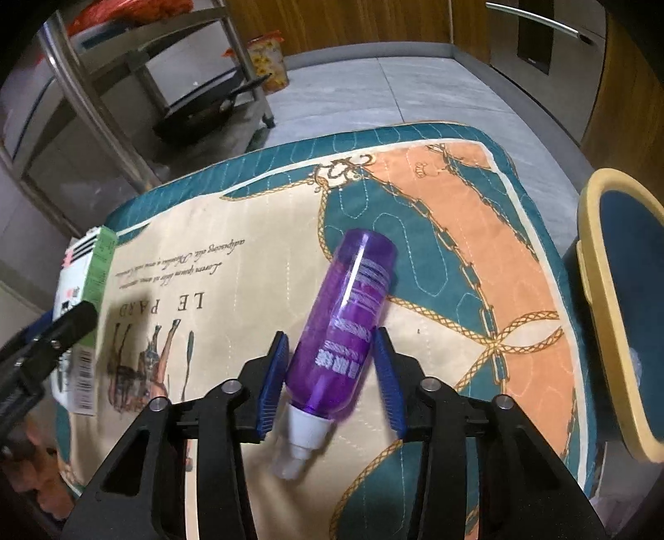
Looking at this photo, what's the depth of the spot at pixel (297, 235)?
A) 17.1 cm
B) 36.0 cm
A) 17.1 cm
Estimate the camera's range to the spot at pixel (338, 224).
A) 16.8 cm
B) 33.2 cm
A) 16.8 cm
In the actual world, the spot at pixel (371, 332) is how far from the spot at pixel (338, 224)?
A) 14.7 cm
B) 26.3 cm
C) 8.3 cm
C) 8.3 cm
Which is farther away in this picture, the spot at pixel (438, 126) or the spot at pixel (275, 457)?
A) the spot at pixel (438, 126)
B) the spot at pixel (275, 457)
A) the spot at pixel (438, 126)
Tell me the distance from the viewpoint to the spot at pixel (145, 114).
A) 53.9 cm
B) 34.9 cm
A) 53.9 cm
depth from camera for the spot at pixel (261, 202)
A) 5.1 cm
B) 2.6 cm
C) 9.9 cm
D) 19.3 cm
D) 19.3 cm
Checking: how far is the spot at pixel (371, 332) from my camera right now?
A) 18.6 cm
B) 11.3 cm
B) 11.3 cm
